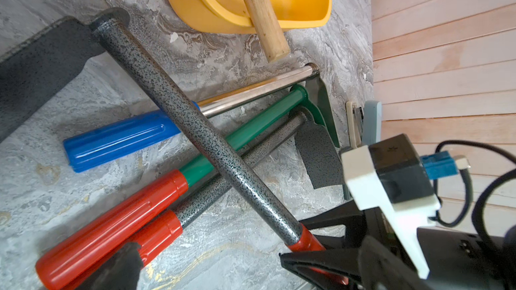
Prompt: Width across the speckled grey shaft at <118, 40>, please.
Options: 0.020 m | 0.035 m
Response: 0.020 m

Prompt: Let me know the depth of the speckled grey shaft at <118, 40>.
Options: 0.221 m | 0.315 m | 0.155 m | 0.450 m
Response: 0.155 m

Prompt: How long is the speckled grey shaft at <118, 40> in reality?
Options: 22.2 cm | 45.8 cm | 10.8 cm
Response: 22.2 cm

